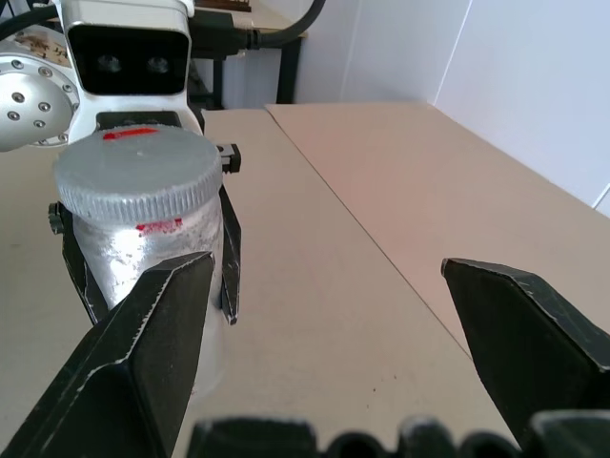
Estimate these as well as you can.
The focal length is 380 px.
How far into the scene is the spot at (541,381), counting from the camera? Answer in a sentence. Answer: Its depth is about 0.067 m.
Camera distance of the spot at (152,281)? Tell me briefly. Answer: Around 0.073 m.
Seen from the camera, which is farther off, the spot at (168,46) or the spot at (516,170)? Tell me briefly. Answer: The spot at (516,170), I'd say.
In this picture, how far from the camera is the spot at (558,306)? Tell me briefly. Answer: Estimated at 0.068 m.
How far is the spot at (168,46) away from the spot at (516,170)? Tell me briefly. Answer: Roughly 0.697 m in a straight line.
